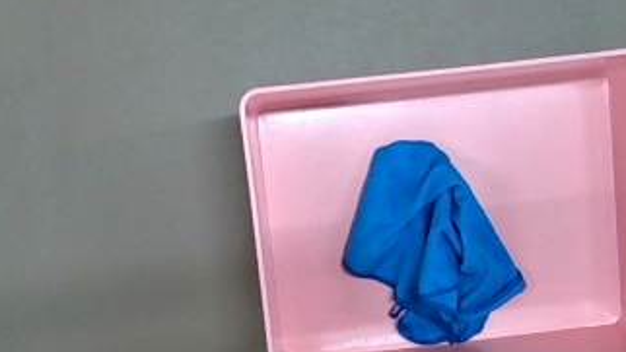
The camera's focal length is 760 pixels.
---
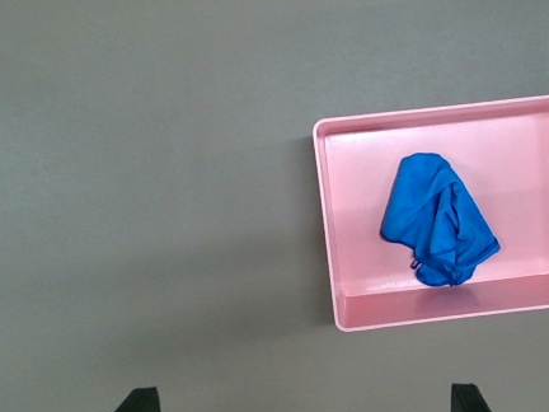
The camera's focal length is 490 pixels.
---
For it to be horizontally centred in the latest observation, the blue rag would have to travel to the left.
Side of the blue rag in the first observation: right.
